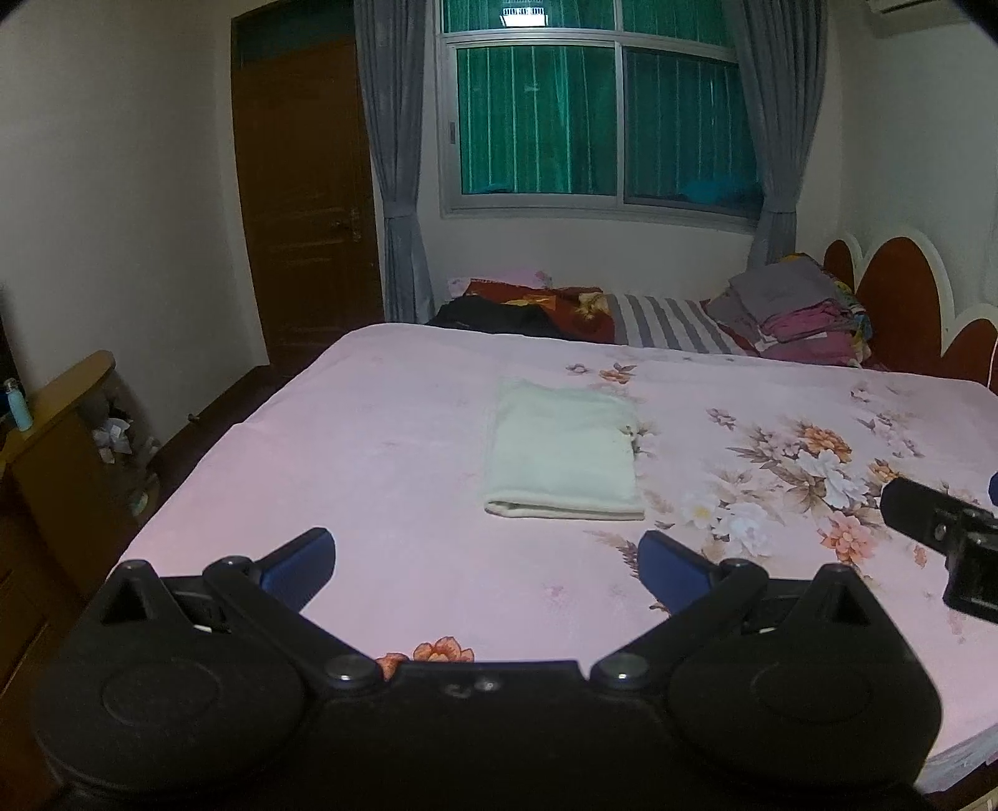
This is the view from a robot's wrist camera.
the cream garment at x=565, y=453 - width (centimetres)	17.8
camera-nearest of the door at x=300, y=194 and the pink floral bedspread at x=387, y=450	pink floral bedspread
